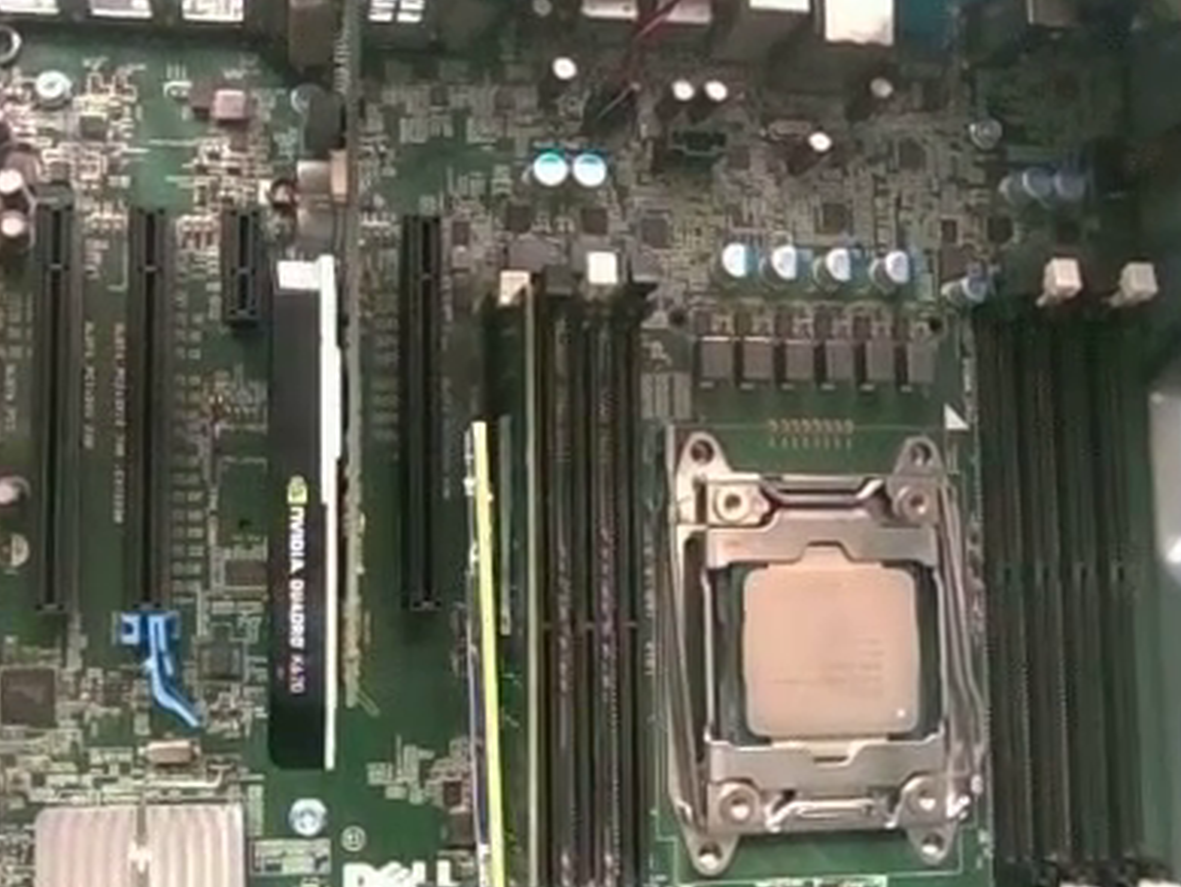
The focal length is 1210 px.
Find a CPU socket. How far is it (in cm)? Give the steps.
Position in the image: (821, 691)
Endpoints: (814, 477), (824, 829)
Span in pixels = √((824 − 814)² + (829 − 477)²) = 352 px
Physical span ≈ 8.2 cm
Distance from the camera = focal length × physical span / span in pixels = 1210 × 8.2 / 352 = 28.2 cm
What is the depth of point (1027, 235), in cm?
30.2
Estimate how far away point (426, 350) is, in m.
0.273
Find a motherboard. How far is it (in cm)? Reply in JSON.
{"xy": [171, 326], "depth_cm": 27.0}
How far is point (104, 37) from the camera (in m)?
0.276
